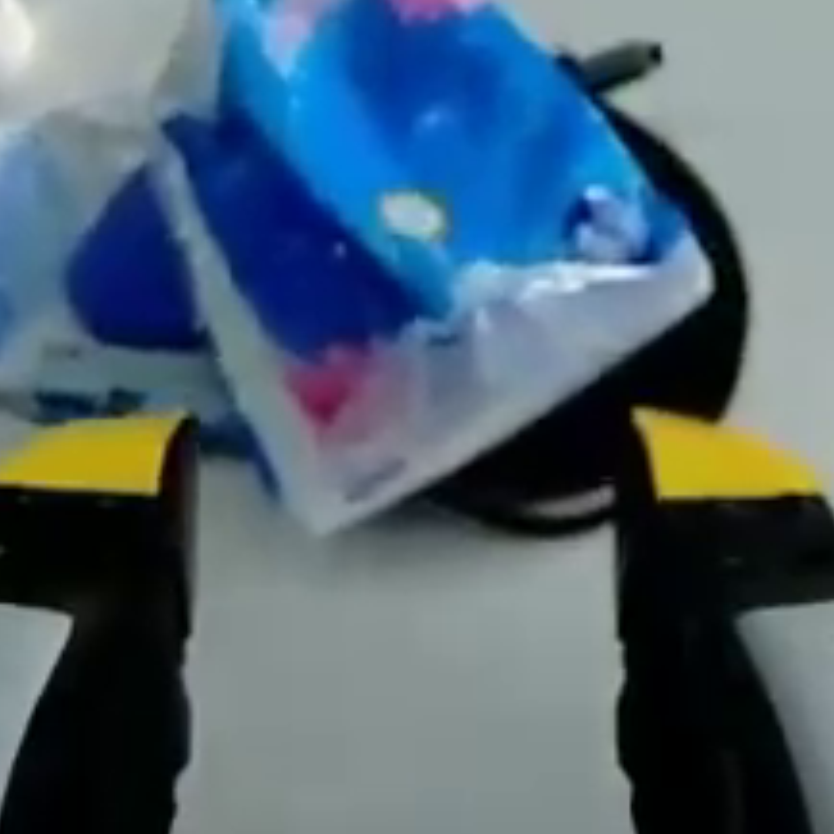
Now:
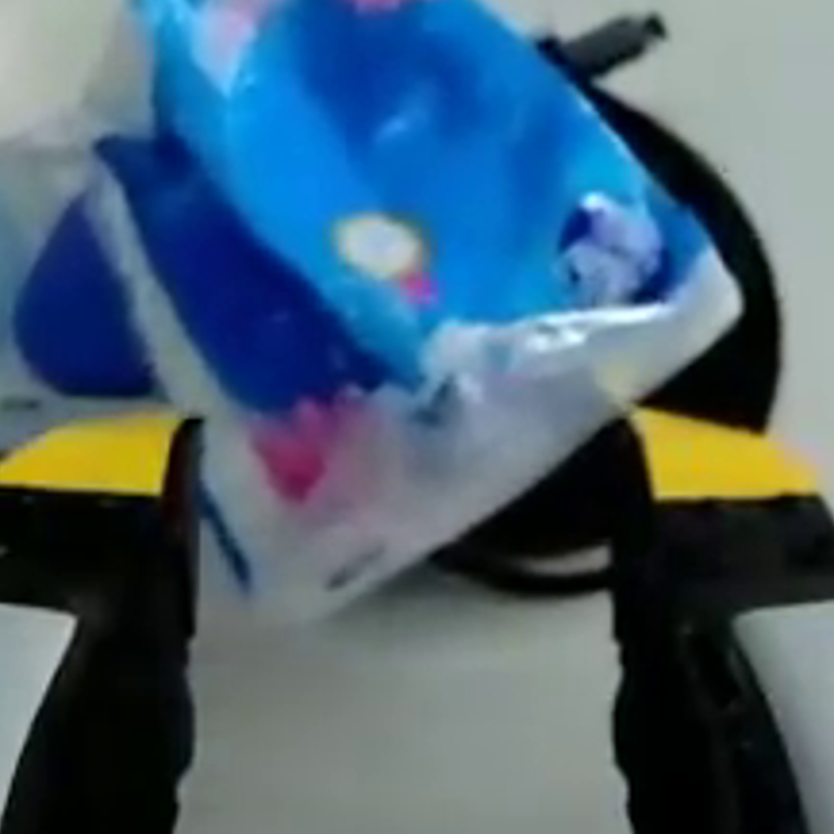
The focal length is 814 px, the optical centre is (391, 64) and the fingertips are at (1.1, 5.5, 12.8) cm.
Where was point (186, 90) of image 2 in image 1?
[253, 77]
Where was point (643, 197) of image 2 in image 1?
[637, 193]
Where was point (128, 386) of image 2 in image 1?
[176, 338]
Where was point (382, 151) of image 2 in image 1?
[418, 139]
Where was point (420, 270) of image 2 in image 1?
[447, 235]
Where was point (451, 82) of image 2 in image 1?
[478, 85]
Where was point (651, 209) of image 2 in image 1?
[643, 203]
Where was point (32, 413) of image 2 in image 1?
[75, 361]
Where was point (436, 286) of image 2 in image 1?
[458, 250]
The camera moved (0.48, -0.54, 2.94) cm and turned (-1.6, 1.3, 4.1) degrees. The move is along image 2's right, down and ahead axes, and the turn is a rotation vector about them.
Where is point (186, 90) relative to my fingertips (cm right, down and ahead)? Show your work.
Same point in image 1: (253, 77)
Lens distortion: small
With the camera's turn undone = (253, 77) rotated by (1.6, -1.3, -4.1) degrees = (234, 65)
Disparity in x = 234 - 186 = 48 px
Pixels from centre = 234 - 391 = -157 px
Depth = (focal length × move right - pixels from centre × move ahead) / disparity = (814 × 0.48 - (-157) × 2.94) / 48 = (390.72 - (-461.58)) / 48 = 852.3 / 48 = 17.8 cm
Right of the camera = (x - centre x) × depth / focal length = (186 - 391) × 17.8 / 814 = -4.5 cm
Down from the camera = (y - centre y) × depth / focal length = (90 - 64) × 17.8 / 814 = 0.6 cm
Offset = (right, down, depth) - fingertips = (-4.5, 0.6, 17.8) - (1.1, 5.5, 12.8) = (-5.6, -4.9, 5.0) cm
If I closed now, would that point be between the fingertips? no
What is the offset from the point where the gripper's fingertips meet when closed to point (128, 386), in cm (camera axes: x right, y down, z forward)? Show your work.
Same point in image 1: (176, 338)
Lens distortion: too large to triangulate
Depth ≈ 19.1 cm
Right of the camera ≈ -6.8 cm
Down from the camera ≈ 8.3 cm
Offset = (right, down, depth) - fingertips = (-6.8, 8.3, 19.1) - (1.1, 5.5, 12.8) = (-7.9, 2.8, 6.3) cm
If I closed now, would that point be between the fingertips? no
